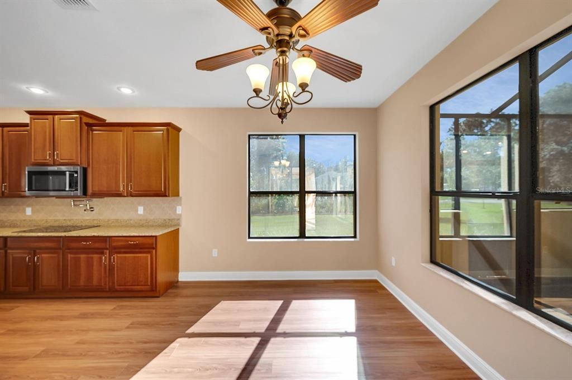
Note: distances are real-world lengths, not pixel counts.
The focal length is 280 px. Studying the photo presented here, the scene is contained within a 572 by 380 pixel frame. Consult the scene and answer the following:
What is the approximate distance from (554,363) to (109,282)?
4324 mm

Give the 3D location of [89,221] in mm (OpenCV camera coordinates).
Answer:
(-3006, 487, 4227)

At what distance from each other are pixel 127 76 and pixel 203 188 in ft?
5.97

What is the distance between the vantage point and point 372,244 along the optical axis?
14.4ft

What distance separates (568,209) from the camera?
1.58m

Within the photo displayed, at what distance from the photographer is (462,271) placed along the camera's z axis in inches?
98.9

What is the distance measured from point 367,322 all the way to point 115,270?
3.17m

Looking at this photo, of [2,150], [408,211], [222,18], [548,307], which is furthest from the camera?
[2,150]

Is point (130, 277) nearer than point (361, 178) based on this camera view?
Yes

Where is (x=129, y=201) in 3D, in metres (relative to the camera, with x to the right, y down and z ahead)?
(-2.41, 0.17, 4.25)

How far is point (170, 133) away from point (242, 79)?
1457mm

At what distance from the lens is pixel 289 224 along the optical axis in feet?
14.7

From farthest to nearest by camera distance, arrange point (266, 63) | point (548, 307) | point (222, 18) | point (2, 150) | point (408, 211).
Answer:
point (2, 150) > point (408, 211) > point (266, 63) > point (222, 18) > point (548, 307)

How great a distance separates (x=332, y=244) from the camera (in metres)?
4.39

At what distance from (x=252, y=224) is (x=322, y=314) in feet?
6.15

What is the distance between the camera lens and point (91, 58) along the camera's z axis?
8.89 ft

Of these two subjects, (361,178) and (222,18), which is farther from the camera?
(361,178)

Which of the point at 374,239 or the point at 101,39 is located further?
the point at 374,239

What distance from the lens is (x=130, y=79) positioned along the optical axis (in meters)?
3.21

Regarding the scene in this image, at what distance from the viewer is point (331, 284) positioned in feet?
13.4

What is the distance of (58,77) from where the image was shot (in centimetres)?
315

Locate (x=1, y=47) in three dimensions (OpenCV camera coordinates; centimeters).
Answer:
(-257, -129, 250)

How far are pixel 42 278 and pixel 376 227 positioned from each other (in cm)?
470
